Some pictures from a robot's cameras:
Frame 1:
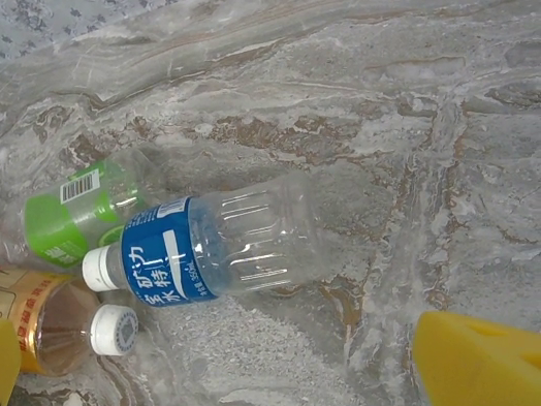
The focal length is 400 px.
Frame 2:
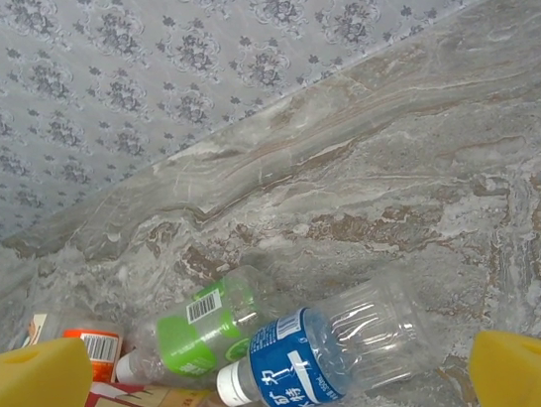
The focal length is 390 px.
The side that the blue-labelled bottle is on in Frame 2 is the right.
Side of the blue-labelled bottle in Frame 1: left.
